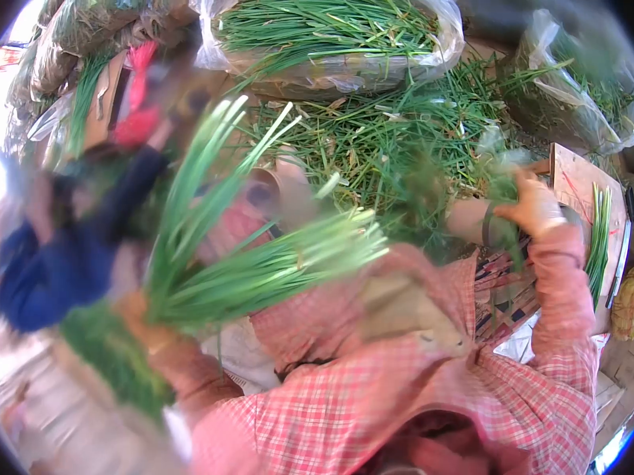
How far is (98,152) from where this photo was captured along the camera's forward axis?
523 millimetres

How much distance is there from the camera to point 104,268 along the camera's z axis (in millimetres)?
549

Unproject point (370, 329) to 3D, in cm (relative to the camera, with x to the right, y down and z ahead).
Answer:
(6.7, 11.6, 28.6)

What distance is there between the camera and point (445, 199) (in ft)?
1.736

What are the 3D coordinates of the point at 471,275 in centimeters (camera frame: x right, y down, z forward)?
(26.8, 6.6, 35.8)

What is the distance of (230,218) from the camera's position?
29.3 centimetres

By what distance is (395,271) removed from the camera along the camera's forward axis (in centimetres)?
37.3

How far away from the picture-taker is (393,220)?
24.25 inches

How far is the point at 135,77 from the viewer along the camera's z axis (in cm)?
54.5

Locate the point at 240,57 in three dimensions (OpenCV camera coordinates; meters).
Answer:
(-0.171, -0.402, 0.414)

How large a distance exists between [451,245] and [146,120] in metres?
1.038

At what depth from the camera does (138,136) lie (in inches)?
23.34

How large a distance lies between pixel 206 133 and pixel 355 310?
32.6 cm

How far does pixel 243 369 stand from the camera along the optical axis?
2.776ft
